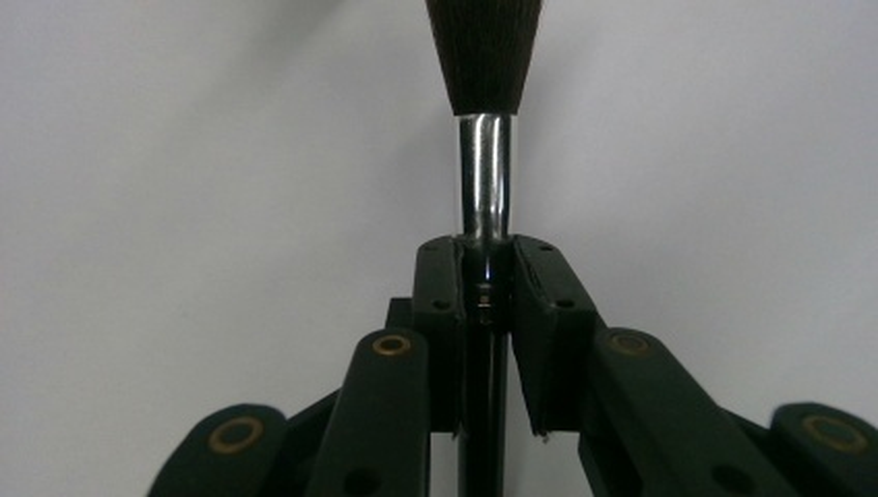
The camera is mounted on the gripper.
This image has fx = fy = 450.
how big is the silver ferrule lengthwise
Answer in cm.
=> Approximately 2.4cm.
